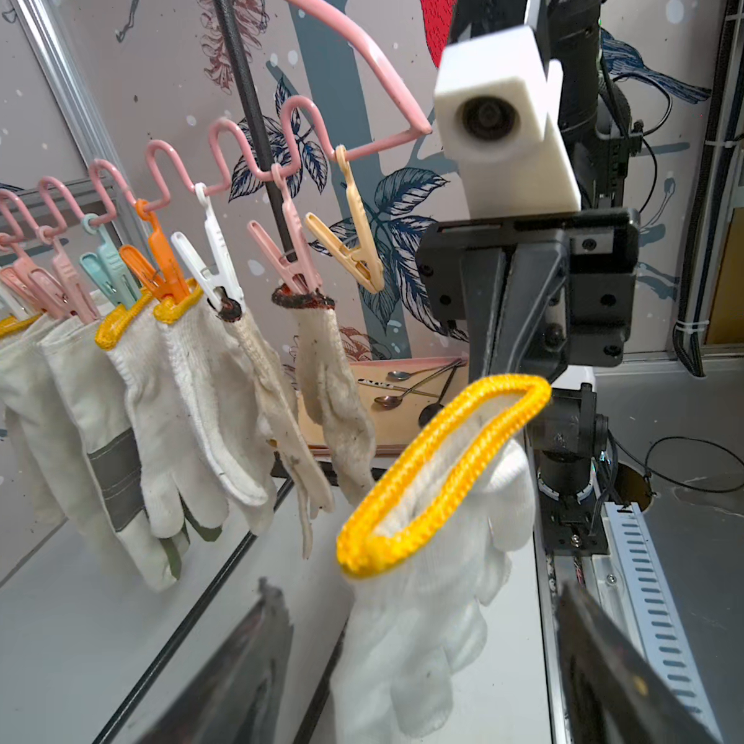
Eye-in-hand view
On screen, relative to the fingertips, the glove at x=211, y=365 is higher.
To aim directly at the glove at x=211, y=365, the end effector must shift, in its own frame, down.
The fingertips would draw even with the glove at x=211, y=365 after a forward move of 212 millimeters.
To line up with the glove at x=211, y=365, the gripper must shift left.
